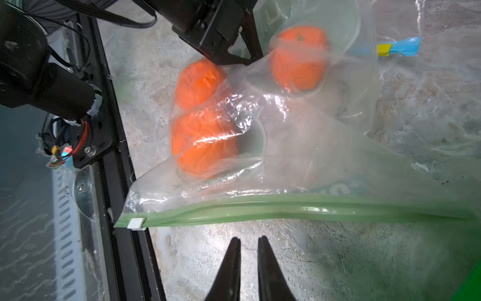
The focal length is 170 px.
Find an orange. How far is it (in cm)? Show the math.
Location: (201, 77)
Edges: (179, 106), (212, 62)
Size in pixels = sqrt((212 - 179)**2 + (106 - 62)**2) = 55 px
True size ~ 5.7 cm
Distance = focal length * true size / size in pixels = 170 * 5.7 / 55 = 17.6 cm
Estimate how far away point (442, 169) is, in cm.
15.8
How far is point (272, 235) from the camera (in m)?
0.17
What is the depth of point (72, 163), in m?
0.26
